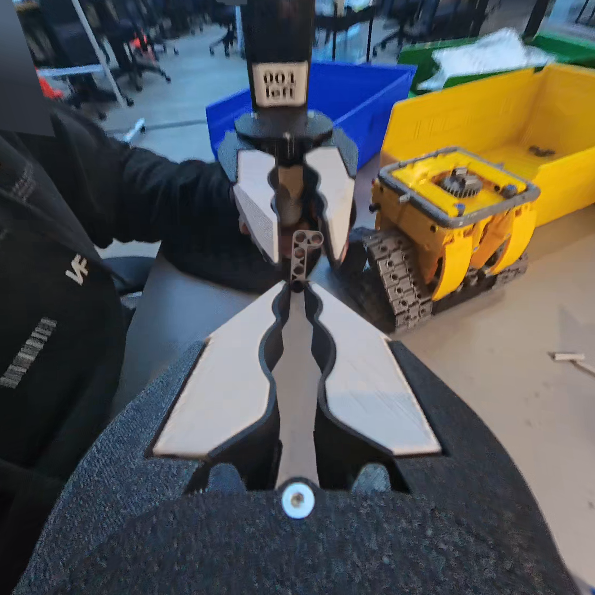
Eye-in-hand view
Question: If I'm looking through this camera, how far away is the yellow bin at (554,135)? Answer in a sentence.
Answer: I'd say 18.2 inches.

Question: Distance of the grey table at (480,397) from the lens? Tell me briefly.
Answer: Approximately 9.0 inches.

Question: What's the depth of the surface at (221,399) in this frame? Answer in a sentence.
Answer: I'd estimate 2.9 inches.

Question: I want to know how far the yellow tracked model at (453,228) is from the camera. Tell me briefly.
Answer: About 7.9 inches.

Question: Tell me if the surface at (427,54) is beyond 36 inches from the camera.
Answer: No.

